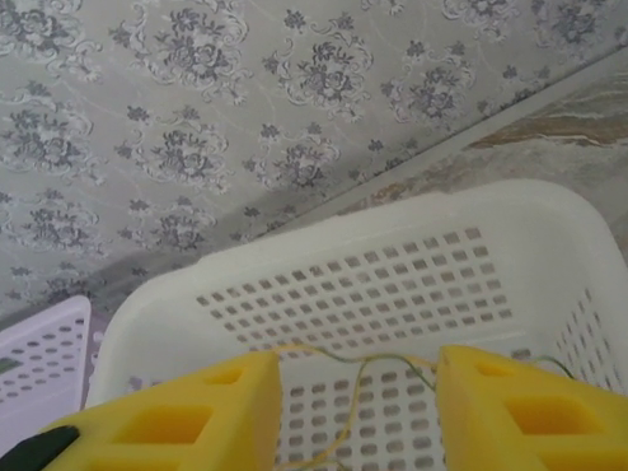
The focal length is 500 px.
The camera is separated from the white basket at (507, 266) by 247 millimeters.
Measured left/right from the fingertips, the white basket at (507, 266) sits 77 millimeters right.
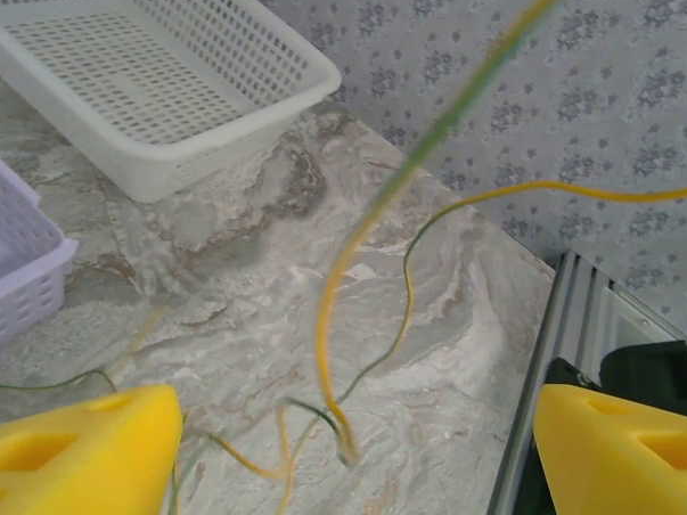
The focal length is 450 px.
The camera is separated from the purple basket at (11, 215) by 296 millimeters.
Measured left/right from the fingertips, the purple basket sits 231 millimeters left.
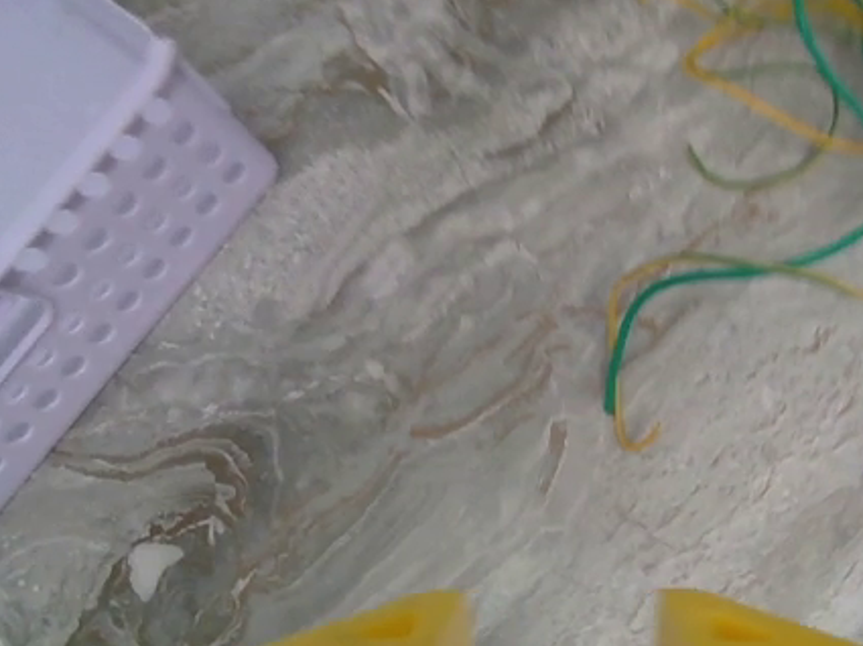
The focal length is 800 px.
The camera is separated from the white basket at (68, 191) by 225 millimeters.
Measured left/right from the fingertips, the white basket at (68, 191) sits 141 millimeters left.
